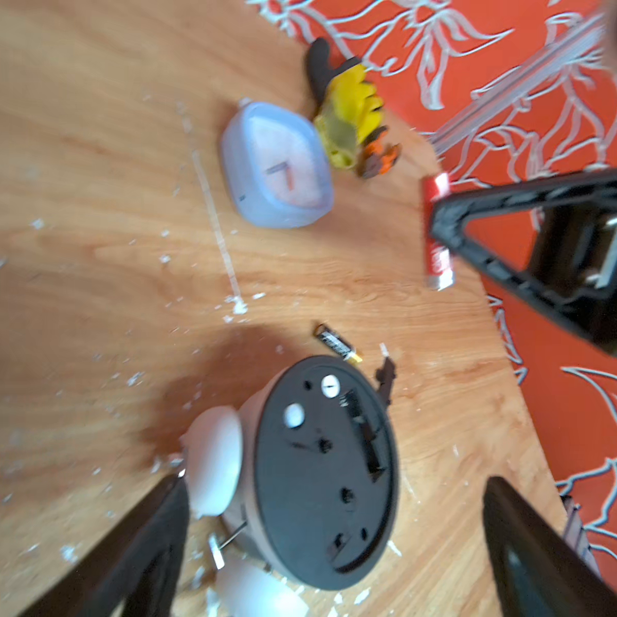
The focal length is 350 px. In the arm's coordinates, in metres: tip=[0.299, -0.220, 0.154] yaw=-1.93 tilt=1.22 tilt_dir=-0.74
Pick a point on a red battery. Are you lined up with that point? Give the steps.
Red battery: pixel (439, 266)
Where the gripper would land if lowered vertically: (153, 518)
Offset right in the picture: about 0.043 m
Offset up in the picture: about 0.089 m
Picture right, in the arm's axes = (cos(yaw), sin(yaw)) = (cos(-1.93), sin(-1.93)) = (-0.352, -0.936)
Picture up, in the arm's axes = (-sin(yaw), cos(yaw)) = (0.936, -0.352)
Move = offset right * picture right + offset up * picture up = 0.043 * (-0.352, -0.936) + 0.089 * (0.936, -0.352) = (0.068, -0.072) m
Target = tip + move = (0.299, -0.220) + (0.068, -0.072) = (0.367, -0.292) m
Distance to move = sqrt(0.068^2 + (-0.072)^2) = 0.099 m
Lined up (within 0.02 m)? 0.099 >= 0.02, so no
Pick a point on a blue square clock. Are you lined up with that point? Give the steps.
Blue square clock: pixel (277, 166)
Where the gripper would land if lowered vertically: (153, 518)
Offset right in the picture: about 0.013 m
Offset up in the picture: about 0.235 m
Picture right, in the arm's axes = (cos(yaw), sin(yaw)) = (cos(-1.93), sin(-1.93)) = (-0.352, -0.936)
Picture up, in the arm's axes = (-sin(yaw), cos(yaw)) = (0.936, -0.352)
Move = offset right * picture right + offset up * picture up = 0.013 * (-0.352, -0.936) + 0.235 * (0.936, -0.352) = (0.215, -0.095) m
Target = tip + move = (0.299, -0.220) + (0.215, -0.095) = (0.514, -0.315) m
Distance to move = sqrt(0.215^2 + (-0.095)^2) = 0.235 m
Lined up (within 0.02 m)? 0.235 >= 0.02, so no
